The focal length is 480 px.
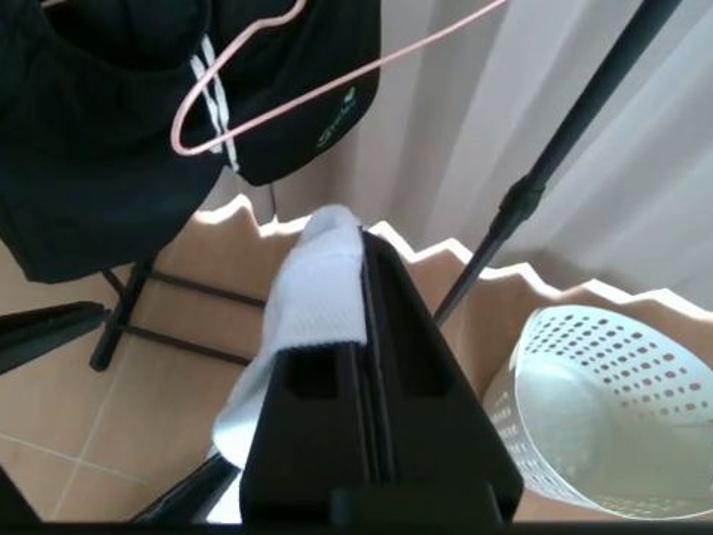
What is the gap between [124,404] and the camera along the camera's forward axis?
1.178 metres

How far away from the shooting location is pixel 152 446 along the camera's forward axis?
44.99 inches

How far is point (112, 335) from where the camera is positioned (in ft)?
4.002

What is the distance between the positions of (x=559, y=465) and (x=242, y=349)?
833mm

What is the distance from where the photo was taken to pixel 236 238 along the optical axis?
1407mm

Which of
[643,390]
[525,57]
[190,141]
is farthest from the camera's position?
[643,390]

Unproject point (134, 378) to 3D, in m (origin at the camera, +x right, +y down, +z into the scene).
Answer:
(-0.579, 0.289, 1.211)

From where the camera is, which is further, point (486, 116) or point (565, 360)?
point (565, 360)

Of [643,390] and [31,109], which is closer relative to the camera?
[31,109]

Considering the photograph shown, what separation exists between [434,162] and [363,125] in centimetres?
18.4

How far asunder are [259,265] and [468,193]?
23.81 inches

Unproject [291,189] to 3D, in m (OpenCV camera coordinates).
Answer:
(-0.174, -0.209, 1.281)

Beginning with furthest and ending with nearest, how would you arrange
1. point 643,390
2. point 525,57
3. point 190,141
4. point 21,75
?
point 643,390, point 525,57, point 190,141, point 21,75

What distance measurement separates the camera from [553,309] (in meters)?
1.037

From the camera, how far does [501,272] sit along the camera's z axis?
142.9 centimetres

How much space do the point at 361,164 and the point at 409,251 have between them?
0.372 m

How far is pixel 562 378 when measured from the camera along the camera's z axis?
4.234 ft

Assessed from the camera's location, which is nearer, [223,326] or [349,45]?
[349,45]

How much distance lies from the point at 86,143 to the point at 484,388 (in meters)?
1.111

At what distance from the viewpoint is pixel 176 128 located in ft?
1.576

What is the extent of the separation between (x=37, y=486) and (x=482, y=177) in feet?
4.165

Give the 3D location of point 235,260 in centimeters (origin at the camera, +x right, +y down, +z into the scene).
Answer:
(-35.3, -2.0, 137.9)

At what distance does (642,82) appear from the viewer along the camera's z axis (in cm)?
80.4
